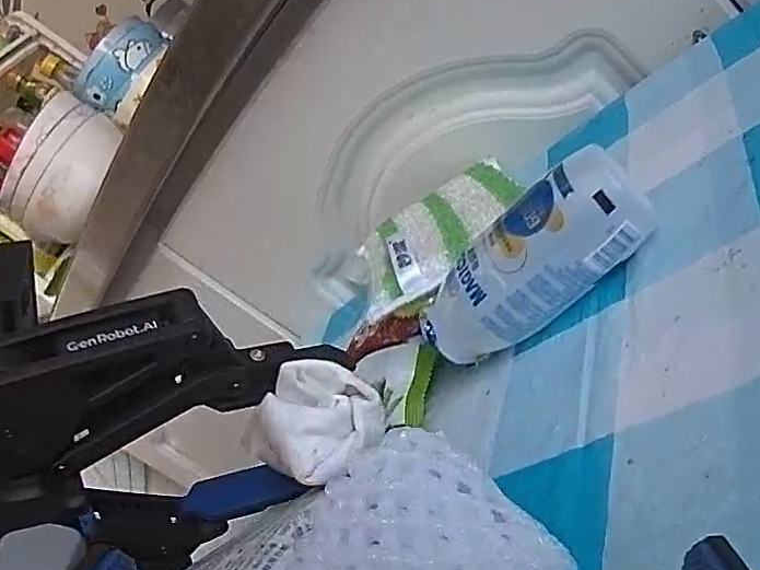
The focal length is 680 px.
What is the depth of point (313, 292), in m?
0.51
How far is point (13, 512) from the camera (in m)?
0.17
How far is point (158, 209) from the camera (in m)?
0.47
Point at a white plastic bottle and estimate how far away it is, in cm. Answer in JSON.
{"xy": [577, 220], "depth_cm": 21.7}
